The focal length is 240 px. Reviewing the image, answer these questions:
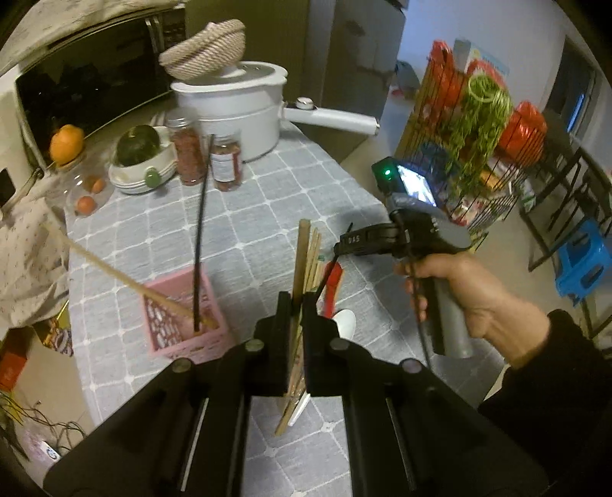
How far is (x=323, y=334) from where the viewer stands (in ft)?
0.279

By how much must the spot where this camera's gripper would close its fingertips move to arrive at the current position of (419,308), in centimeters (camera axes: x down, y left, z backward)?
(3.3, -12.3, -7.3)

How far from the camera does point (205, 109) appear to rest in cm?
34.0

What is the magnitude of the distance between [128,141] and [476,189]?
0.710 meters

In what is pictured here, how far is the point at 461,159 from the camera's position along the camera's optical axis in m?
0.362

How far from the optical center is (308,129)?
0.641 meters

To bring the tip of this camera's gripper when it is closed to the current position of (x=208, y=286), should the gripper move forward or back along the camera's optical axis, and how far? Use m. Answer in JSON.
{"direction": "forward", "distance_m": 0.072}

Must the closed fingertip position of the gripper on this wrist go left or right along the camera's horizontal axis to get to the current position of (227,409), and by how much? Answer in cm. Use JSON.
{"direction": "left", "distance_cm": 1.7}

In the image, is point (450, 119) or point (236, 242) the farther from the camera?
point (450, 119)

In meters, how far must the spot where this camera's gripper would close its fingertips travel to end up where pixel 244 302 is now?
0.185

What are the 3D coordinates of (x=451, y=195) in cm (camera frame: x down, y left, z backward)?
(-10.4, -36.3, -45.5)

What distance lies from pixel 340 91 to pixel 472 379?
772 mm

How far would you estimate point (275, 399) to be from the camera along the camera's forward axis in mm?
222

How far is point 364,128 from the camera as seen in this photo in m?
0.432

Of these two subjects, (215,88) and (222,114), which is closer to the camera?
(215,88)

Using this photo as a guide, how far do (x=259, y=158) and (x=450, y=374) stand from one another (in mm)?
530

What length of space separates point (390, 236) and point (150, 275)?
32.4cm

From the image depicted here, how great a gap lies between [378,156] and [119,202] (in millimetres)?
1139

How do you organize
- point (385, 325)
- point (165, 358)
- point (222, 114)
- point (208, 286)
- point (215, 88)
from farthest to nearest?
1. point (222, 114)
2. point (215, 88)
3. point (385, 325)
4. point (165, 358)
5. point (208, 286)

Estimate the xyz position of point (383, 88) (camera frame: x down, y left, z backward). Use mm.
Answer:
(-769, -441, -944)

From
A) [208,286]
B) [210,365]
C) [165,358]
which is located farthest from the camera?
[165,358]

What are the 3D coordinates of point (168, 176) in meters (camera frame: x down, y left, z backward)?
(-0.128, 0.251, -0.404)

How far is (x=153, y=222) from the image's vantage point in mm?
357

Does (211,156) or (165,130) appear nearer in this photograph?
(211,156)

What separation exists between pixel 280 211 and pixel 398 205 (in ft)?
0.728

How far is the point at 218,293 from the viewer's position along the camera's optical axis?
0.300 m

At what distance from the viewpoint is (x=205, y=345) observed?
0.192 metres
